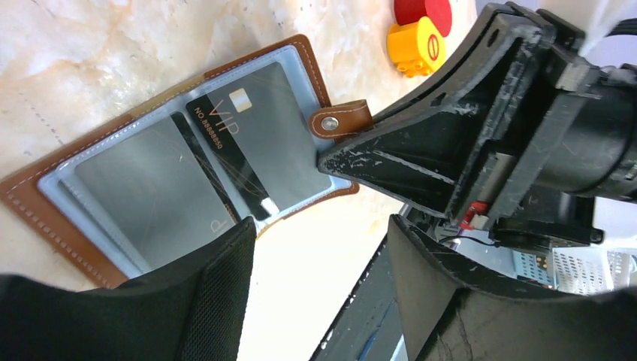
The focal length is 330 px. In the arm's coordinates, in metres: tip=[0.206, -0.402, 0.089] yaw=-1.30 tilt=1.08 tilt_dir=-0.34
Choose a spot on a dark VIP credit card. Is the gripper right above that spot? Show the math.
Dark VIP credit card: pixel (218, 127)
Spot straight below the gripper: (244, 208)
Offset right in the image ≈ -0.020 m
Offset up in the image ≈ 0.046 m
Image right, in the arm's axes = (cos(yaw), sin(yaw)) = (cos(-1.30), sin(-1.30)) = (0.267, -0.964)
Image up, in the arm's axes = (-sin(yaw), cos(yaw)) = (0.964, 0.267)
Move = offset right × image right + offset up × image up = -0.020 × (0.267, -0.964) + 0.046 × (0.964, 0.267) = (0.039, 0.032) m
Goal = tip + move = (0.206, -0.402) + (0.039, 0.032) = (0.245, -0.370) m
Length of the move = √(0.039² + 0.032²) = 0.050 m
Lined up (within 0.02 m)? 0.050 ≥ 0.02, so no
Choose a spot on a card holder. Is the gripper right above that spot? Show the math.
Card holder: pixel (85, 198)
Spot straight below the gripper: (244, 208)
Offset right in the image ≈ -0.078 m
Offset up in the image ≈ 0.012 m
Image right, in the arm's axes = (cos(yaw), sin(yaw)) = (cos(-1.30), sin(-1.30)) = (0.267, -0.964)
Image up, in the arm's axes = (-sin(yaw), cos(yaw)) = (0.964, 0.267)
Move = offset right × image right + offset up × image up = -0.078 × (0.267, -0.964) + 0.012 × (0.964, 0.267) = (-0.009, 0.078) m
Goal = tip + move = (0.206, -0.402) + (-0.009, 0.078) = (0.197, -0.324) m
Length of the move = √((-0.009)² + 0.078²) = 0.079 m
Lined up (within 0.02 m)? 0.079 ≥ 0.02, so no
